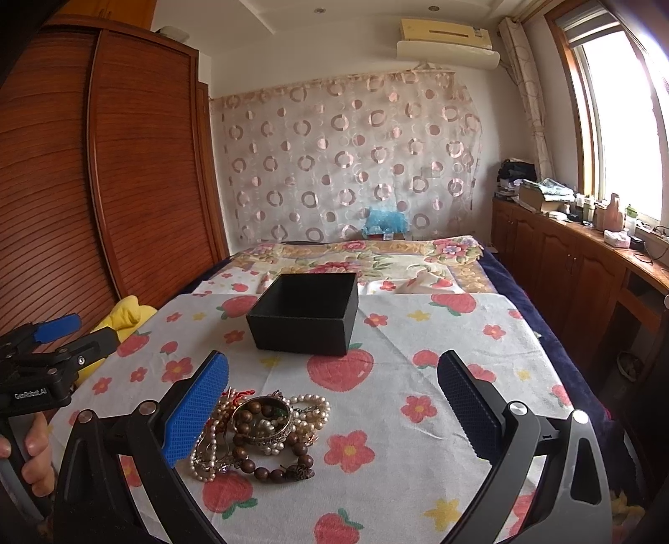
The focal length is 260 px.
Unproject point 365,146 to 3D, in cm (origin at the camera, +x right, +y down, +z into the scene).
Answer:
(25.8, -110.7, 188.8)

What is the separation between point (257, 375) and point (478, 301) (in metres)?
0.353

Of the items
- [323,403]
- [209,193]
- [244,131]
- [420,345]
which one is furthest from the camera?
[244,131]

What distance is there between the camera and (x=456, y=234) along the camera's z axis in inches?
79.57

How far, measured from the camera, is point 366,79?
1.617 m

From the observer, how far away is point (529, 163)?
1.457 metres

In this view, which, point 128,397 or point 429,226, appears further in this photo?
point 429,226

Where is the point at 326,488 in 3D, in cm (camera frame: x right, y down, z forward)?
(-0.6, 16.8, 16.1)

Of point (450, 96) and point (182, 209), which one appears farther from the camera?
point (450, 96)

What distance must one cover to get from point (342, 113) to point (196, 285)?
1.713 metres

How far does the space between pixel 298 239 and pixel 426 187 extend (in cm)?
121.6

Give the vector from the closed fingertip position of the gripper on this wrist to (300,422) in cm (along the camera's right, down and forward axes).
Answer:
(-3.2, 9.4, 8.5)

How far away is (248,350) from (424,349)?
0.770ft

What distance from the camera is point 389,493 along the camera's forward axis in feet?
0.490

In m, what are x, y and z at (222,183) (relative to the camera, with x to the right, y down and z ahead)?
(-1.056, -0.943, 2.161)

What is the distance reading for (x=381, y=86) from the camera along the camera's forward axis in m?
1.626

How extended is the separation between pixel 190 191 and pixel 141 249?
0.462 meters

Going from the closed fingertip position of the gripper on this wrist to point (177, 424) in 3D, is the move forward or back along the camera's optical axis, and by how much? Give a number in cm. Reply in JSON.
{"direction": "back", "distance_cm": 6.8}

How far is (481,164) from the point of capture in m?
1.752

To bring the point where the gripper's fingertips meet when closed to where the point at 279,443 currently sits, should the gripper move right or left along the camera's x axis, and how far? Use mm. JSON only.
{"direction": "left", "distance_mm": 49}

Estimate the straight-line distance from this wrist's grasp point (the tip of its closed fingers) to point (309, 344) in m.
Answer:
0.190

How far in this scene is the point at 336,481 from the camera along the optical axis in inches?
6.53

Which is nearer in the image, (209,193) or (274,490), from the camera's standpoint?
(274,490)

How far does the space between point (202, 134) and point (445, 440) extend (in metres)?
1.655

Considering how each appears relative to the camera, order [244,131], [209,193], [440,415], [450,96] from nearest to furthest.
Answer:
[440,415] → [209,193] → [450,96] → [244,131]

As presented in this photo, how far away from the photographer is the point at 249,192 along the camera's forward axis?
2.176 metres

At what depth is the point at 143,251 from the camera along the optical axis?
34.27 inches
